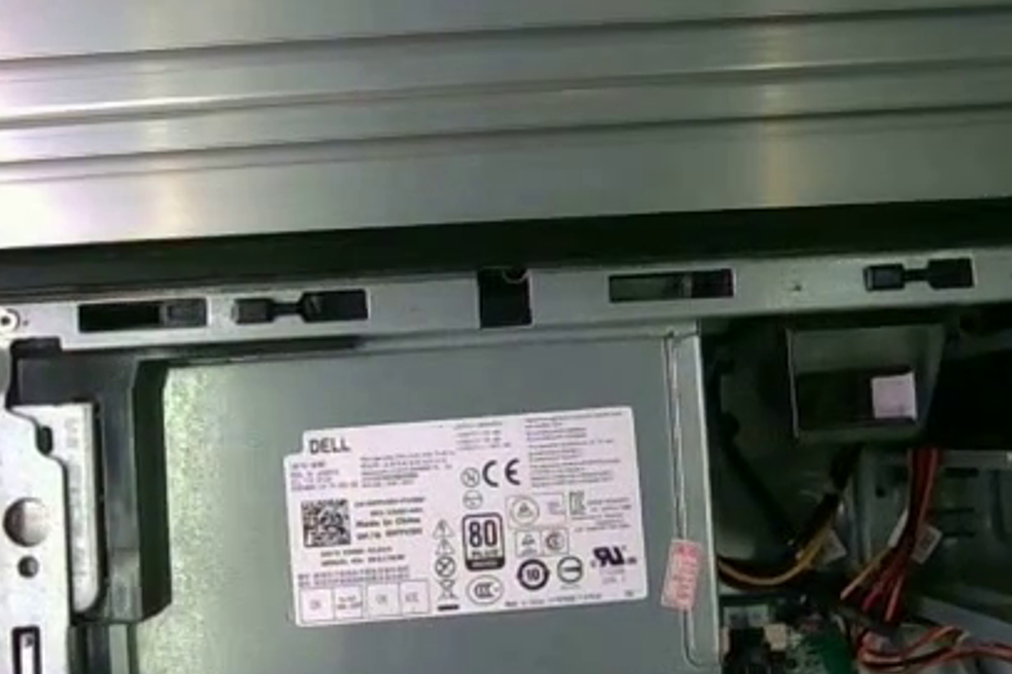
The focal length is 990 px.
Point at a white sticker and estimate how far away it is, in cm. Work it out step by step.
Location: (478, 513)
Opposite edges: (288, 530), (640, 503)
Size in the image = √((640 - 288)² + (530 - 503)²) = 353 px
True size ≈ 7.7 cm
Distance from the camera = focal length × true size / size in the image = 990 × 7.7 / 353 = 21.6 cm
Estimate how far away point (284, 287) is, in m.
0.206
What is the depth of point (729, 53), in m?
0.385
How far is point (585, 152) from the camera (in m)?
0.382
